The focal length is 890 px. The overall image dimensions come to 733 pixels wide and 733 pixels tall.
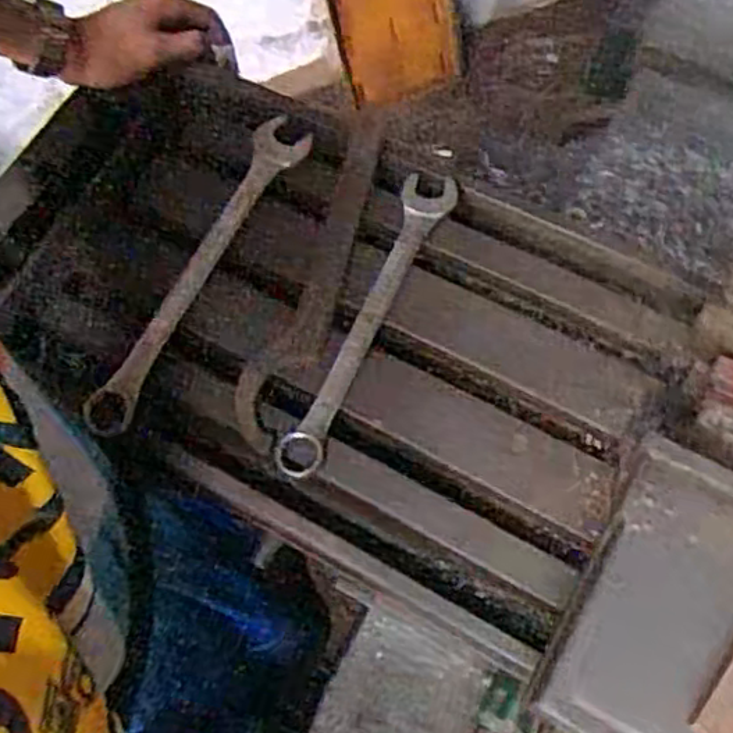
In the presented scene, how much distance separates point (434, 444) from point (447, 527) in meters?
0.051

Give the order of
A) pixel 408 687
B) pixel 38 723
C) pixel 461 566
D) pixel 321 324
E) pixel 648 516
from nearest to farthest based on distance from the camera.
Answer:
pixel 38 723 < pixel 648 516 < pixel 461 566 < pixel 321 324 < pixel 408 687

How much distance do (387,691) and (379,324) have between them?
266 millimetres

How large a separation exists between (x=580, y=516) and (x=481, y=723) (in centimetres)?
17.5

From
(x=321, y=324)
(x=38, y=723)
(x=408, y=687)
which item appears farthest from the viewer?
(x=408, y=687)

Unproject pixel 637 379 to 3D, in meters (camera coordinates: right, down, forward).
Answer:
(0.164, 0.008, 0.533)

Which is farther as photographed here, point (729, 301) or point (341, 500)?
point (341, 500)

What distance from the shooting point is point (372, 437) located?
536 millimetres

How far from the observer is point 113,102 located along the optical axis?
651mm

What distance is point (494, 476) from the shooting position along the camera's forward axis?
1.708 ft

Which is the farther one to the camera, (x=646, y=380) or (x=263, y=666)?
(x=263, y=666)

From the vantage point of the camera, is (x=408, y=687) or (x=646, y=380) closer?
(x=646, y=380)

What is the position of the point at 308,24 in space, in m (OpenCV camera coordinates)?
(-0.107, -0.623, 1.600)

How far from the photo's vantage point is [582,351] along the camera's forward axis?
547 millimetres

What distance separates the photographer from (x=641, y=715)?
1.204 ft

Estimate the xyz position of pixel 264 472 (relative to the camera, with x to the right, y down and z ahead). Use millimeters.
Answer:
(-60, 63, 531)

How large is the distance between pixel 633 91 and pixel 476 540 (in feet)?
1.560

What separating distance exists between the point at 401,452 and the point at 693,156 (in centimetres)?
43.0

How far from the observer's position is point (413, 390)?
0.547 m

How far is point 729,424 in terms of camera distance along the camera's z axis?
45.1 centimetres

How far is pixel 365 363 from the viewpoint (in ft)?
1.818

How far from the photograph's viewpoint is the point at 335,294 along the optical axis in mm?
576

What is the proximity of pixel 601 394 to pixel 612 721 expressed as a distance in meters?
0.212
